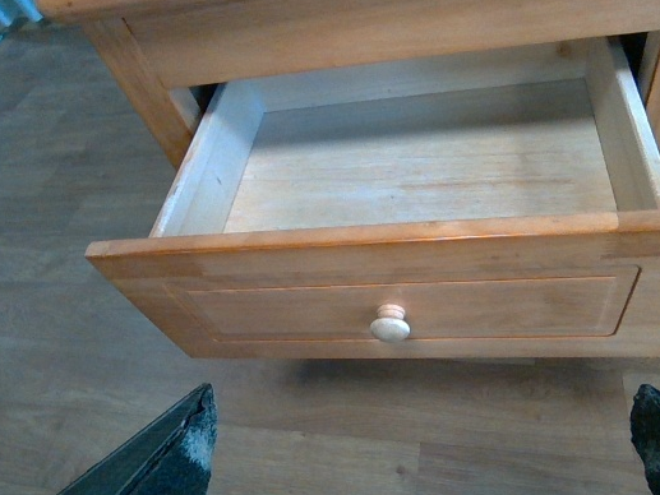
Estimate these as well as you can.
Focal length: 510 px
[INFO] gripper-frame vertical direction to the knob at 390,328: Down.
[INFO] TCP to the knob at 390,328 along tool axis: 18.4 cm.
